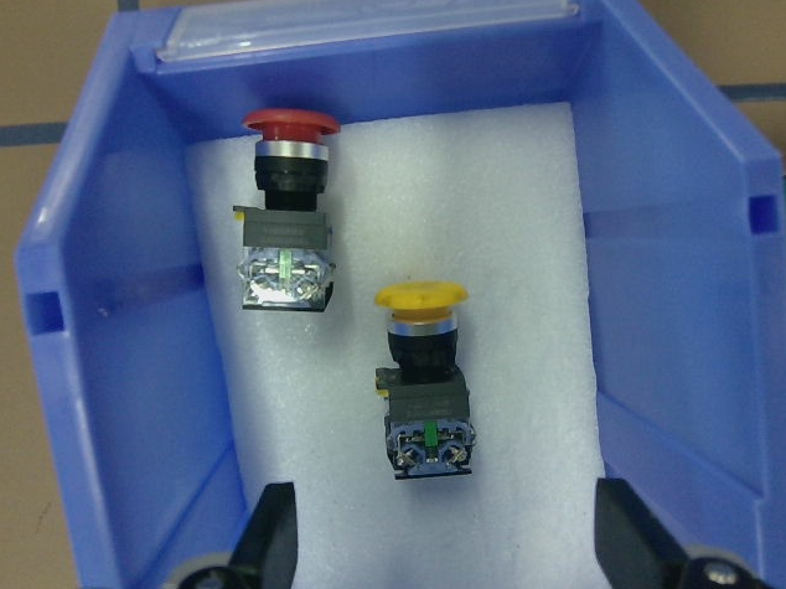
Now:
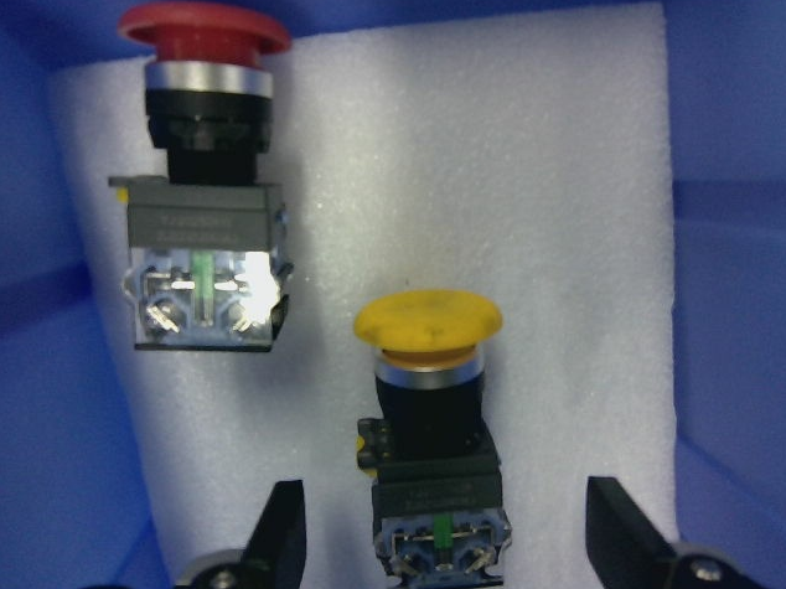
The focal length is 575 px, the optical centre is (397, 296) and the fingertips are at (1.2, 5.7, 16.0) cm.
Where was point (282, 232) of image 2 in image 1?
[331, 241]
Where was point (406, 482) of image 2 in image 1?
[406, 399]
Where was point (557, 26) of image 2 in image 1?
[503, 117]
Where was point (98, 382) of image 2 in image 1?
[207, 340]
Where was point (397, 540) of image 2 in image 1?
[401, 439]
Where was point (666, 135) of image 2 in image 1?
[576, 184]
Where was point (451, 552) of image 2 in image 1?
[437, 449]
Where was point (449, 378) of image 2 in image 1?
[433, 329]
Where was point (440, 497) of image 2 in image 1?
[429, 409]
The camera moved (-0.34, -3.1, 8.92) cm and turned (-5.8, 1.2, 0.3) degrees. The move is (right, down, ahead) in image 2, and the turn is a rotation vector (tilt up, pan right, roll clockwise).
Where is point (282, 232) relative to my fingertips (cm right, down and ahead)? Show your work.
Match in image 1: (331, 241)
Lens distortion: small
Corrected for the turn = (331, 241) rotated by (5.8, -1.2, -0.3) degrees = (317, 182)
Parallax in y = 182 − 232 = -50 px
Pixels from centre = 182 − 296 = -114 px
Depth = (focal length × move down − pixels from centre × move ahead) / parallax = (575 × (-3.1) − (-114) × 8.92) / (-50) = (-1782.5 − (-1016.88)) / (-50) = -765.62 / (-50) = 15.3 cm
Right of the camera = (x − centre x) × depth / focal length = (282 − 397) × 15.3 / 575 = -3.1 cm
Down from the camera = (y − centre y) × depth / focal length = (232 − 296) × 15.3 / 575 = -1.7 cm
Offset = (right, down, depth) − fingertips = (-3.1, -1.7, 15.3) − (1.2, 5.7, 16.0) = (-4.3, -7.4, -0.7) cm
Between the fingers? no
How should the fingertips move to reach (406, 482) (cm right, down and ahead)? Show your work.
Match in image 1: (406, 399)
Lens distortion: small
Corrected for the turn = (406, 399) rotated by (5.8, -1.2, -0.3) degrees = (394, 340)
Parallax in y = 340 − 482 = -142 px
Pixels from centre = 340 − 296 = 44 px
Depth = (focal length × move down − pixels from centre × move ahead) / parallax = (575 × (-3.1) − 44 × 8.92) / (-142) = (-1782.5 − 392.48) / (-142) = -2174.98 / (-142) = 15.3 cm
Right of the camera = (x − centre x) × depth / focal length = (406 − 397) × 15.3 / 575 = 0.2 cm
Down from the camera = (y − centre y) × depth / focal length = (482 − 296) × 15.3 / 575 = 4.9 cm
Offset = (right, down, depth) − fingertips = (0.2, 4.9, 15.3) − (1.2, 5.7, 16.0) = (-1.0, -0.8, -0.7) cm
Between the fingers? yes
